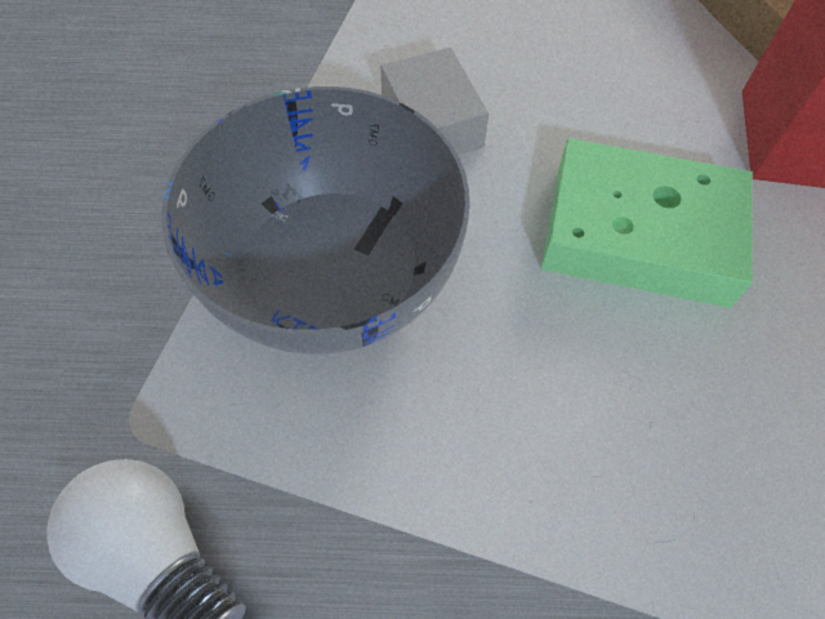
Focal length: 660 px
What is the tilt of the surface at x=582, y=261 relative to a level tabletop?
About 90 degrees
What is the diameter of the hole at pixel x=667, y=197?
About 13 mm
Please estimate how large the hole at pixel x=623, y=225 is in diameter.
About 10 mm
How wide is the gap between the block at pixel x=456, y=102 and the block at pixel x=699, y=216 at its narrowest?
About 40 mm
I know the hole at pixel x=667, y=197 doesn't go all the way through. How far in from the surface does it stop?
About 11 mm
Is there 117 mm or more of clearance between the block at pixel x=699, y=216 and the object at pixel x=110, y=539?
Yes
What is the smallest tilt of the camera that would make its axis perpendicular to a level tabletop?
About 28 degrees
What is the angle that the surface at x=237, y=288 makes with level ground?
About 47 degrees
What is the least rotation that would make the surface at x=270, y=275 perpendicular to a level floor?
About 90 degrees
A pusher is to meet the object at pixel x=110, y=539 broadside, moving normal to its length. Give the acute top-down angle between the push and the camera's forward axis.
About 42 degrees
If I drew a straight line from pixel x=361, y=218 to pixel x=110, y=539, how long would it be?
About 172 mm
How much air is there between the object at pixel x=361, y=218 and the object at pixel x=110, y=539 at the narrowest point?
About 57 mm
